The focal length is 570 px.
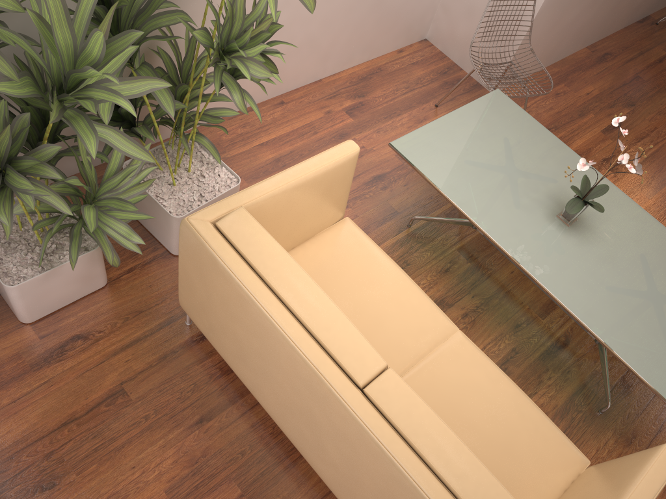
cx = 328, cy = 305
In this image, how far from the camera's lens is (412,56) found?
430cm

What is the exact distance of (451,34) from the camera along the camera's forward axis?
4.28 m

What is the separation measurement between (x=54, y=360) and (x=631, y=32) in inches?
219

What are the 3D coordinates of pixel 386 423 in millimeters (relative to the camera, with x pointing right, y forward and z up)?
(183, 1818, -374)

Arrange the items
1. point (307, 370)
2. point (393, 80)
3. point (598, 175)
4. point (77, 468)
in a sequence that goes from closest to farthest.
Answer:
1. point (307, 370)
2. point (77, 468)
3. point (598, 175)
4. point (393, 80)

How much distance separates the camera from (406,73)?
417 centimetres

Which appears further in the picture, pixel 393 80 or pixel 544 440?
pixel 393 80

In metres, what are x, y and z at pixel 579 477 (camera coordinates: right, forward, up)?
(1.01, 2.30, -0.69)

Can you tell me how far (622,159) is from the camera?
2485 mm

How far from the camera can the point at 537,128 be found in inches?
127

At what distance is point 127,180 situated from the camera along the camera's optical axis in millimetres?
2254

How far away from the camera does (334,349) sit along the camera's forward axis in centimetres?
189

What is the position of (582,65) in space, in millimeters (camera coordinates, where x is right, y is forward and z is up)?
(2107, 4767, 1989)

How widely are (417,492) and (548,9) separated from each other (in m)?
3.49

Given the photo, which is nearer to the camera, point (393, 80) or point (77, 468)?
point (77, 468)

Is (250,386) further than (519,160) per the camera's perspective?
No

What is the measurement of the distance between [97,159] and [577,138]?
3.31 m

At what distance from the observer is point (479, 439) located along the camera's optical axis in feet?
7.48

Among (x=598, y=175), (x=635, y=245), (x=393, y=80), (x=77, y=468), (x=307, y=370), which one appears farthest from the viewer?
(x=393, y=80)

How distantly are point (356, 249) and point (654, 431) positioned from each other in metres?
1.86

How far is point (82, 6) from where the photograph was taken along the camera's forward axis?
1.61 meters

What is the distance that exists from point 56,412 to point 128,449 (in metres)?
0.34

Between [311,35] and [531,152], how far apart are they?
59.8 inches
